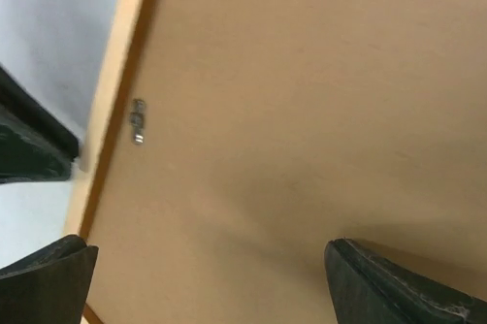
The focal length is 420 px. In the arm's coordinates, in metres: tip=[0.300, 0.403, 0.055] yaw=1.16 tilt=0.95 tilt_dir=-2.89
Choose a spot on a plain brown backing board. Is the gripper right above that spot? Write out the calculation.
Plain brown backing board: at (390, 106)
Going straight down, the gripper lands at: (263, 226)
Gap right in the image ≈ 0.048 m
Gap up in the image ≈ 0.048 m
Image right, in the arm's axes = (cos(yaw), sin(yaw)) = (cos(1.16), sin(1.16)) = (0.399, 0.917)
Image up, in the arm's axes = (-sin(yaw), cos(yaw)) = (-0.917, 0.399)
Move = gap right × image right + gap up × image up = 0.048 × (0.399, 0.917) + 0.048 × (-0.917, 0.399) = (-0.025, 0.063) m
New position = tip + move = (0.300, 0.403) + (-0.025, 0.063) = (0.275, 0.466) m
Distance to move = √((-0.025)² + 0.063²) = 0.068 m
Lined up (within 0.02 m)? 0.068 ≥ 0.02, so no
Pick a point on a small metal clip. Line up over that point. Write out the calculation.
Small metal clip: at (139, 106)
Going straight down, the gripper lands at: (263, 226)
Gap right in the image ≈ -0.072 m
Gap up in the image ≈ 0.050 m
Image right, in the arm's axes = (cos(yaw), sin(yaw)) = (cos(1.16), sin(1.16)) = (0.399, 0.917)
Image up, in the arm's axes = (-sin(yaw), cos(yaw)) = (-0.917, 0.399)
Move = gap right × image right + gap up × image up = -0.072 × (0.399, 0.917) + 0.050 × (-0.917, 0.399) = (-0.075, -0.046) m
New position = tip + move = (0.300, 0.403) + (-0.075, -0.046) = (0.225, 0.357) m
Distance to move = √((-0.075)² + (-0.046)²) = 0.088 m
Lined up to begin with (within 0.02 m)? 0.088 ≥ 0.02, so no
